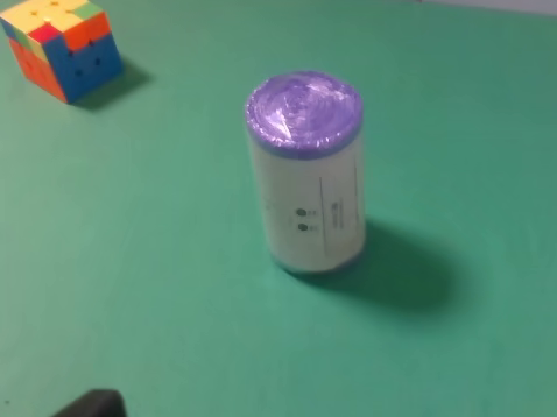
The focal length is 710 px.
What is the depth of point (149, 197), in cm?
49.4
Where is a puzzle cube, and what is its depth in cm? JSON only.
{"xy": [64, 41], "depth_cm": 52.3}
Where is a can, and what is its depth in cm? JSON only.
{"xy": [305, 176], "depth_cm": 37.3}
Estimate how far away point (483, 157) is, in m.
0.527
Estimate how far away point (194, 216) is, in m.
0.484
